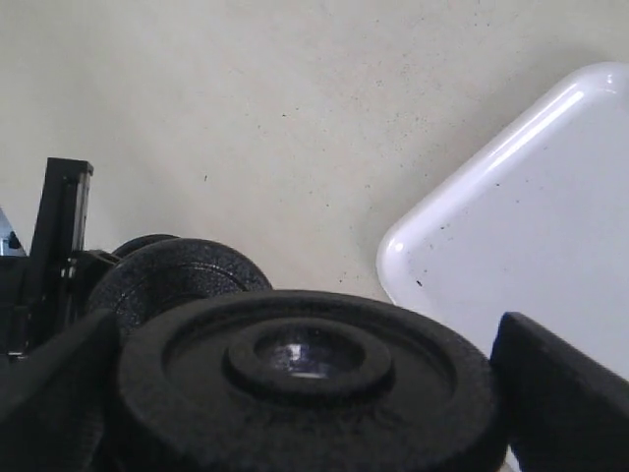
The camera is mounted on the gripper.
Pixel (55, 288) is 0.159 metres above the table.
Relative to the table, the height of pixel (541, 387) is 0.217 metres.
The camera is 0.315 metres above the table.
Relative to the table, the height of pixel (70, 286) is 0.152 metres.
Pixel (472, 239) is 0.000 metres above the table.
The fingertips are 0.210 metres off the table.
